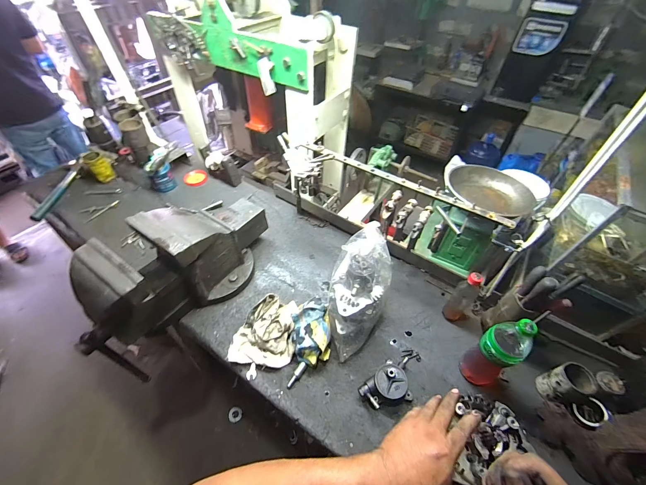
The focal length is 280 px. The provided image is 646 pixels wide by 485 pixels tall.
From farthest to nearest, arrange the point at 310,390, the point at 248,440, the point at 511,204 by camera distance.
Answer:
1. the point at 248,440
2. the point at 511,204
3. the point at 310,390

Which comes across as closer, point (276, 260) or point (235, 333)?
point (235, 333)

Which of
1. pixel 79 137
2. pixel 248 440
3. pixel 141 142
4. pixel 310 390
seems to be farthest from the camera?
pixel 79 137

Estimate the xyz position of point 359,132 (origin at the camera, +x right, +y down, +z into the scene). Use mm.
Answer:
(333, -1020, 2612)

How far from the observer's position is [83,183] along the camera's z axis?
1283mm

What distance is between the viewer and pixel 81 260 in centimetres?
61.6

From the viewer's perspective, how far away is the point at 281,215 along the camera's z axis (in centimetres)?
112.4

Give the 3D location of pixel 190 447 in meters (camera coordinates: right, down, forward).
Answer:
(-0.613, 0.949, 1.305)

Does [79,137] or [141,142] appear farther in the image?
[79,137]

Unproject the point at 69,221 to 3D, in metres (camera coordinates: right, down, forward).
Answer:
(-0.976, -0.079, 1.084)

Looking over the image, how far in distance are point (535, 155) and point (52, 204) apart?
3005 millimetres

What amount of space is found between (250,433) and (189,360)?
0.465m

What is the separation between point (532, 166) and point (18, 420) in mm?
3425

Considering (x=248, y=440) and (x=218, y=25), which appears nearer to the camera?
(x=218, y=25)

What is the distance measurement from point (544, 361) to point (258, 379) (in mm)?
765

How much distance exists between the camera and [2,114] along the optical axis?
5.102 feet

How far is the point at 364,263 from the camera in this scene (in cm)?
65.8

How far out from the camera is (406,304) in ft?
2.833

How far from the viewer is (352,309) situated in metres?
0.682

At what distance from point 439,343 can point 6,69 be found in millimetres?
2392

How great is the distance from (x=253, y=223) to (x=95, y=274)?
0.426 m

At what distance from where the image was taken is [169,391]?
139.5 cm

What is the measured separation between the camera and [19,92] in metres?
1.537
